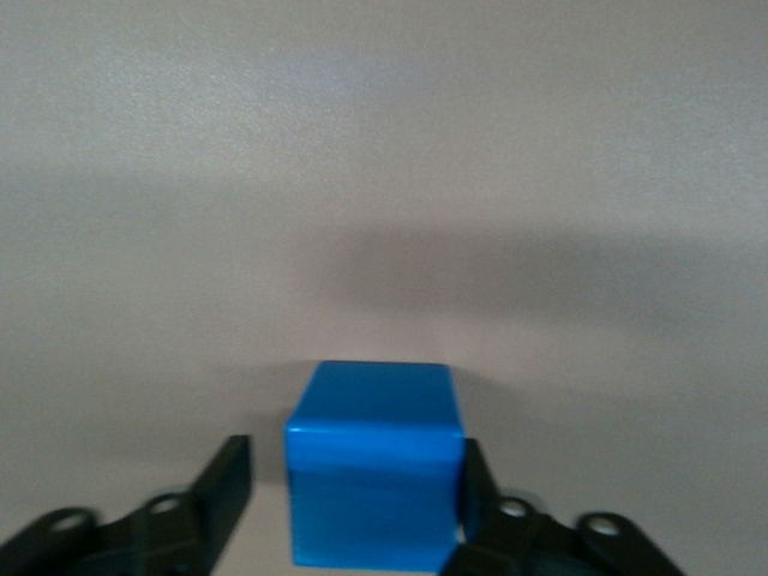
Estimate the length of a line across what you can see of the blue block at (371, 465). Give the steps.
Physical size ≈ 4.9 cm
Edge pixels: (287, 464), (460, 468)
Size in the image = √((460 − 287)² + (468 − 464)²) = 173 px
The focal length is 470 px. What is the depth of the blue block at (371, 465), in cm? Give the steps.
Depth = focal length × physical size / size in the image = 470 × 4.9 / 173 = 13.3 cm
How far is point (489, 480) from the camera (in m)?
0.125
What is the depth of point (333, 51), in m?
0.152
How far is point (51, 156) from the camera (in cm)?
16.3
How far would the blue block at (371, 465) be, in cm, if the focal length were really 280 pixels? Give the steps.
Depth = focal length × physical size / size in the image = 280 × 4.9 / 173 = 7.9 cm
